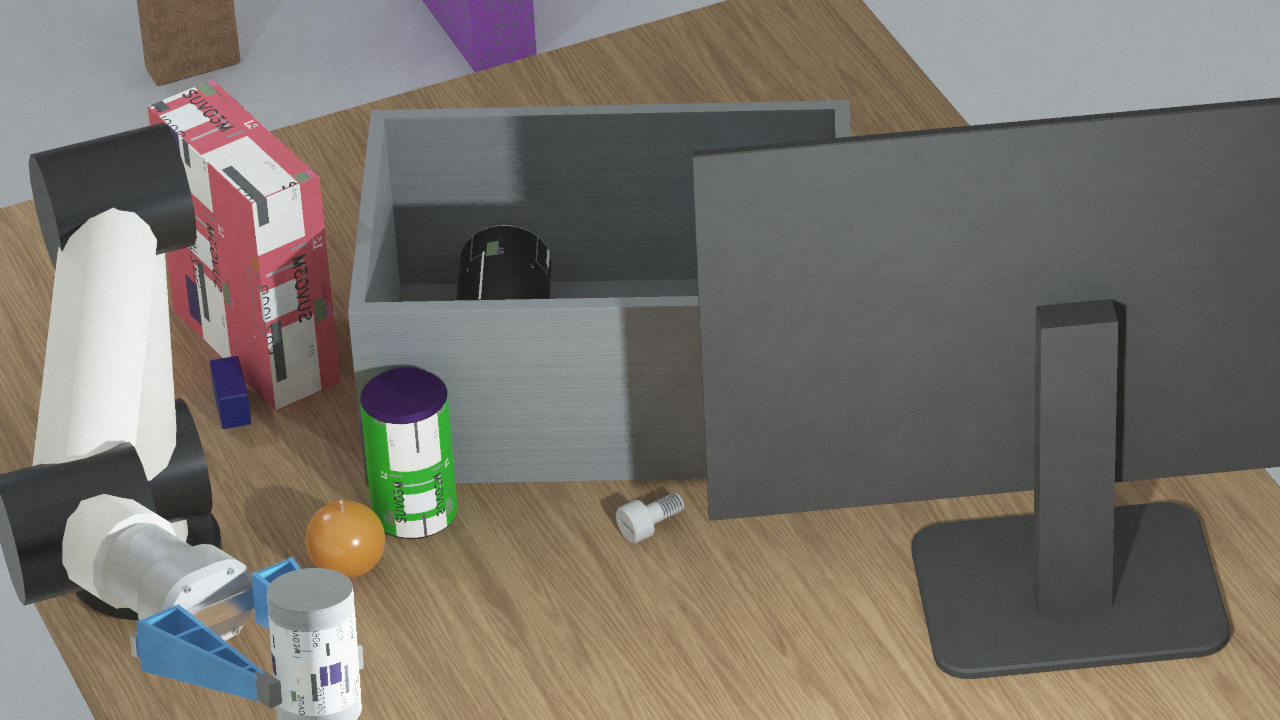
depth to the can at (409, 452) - 3.72 m.
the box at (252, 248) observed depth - 3.82 m.
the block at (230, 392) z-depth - 3.88 m.
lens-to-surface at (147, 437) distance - 3.62 m.
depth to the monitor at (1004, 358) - 3.55 m.
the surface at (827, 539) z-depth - 3.76 m.
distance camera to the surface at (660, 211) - 3.97 m.
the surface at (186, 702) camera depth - 3.65 m.
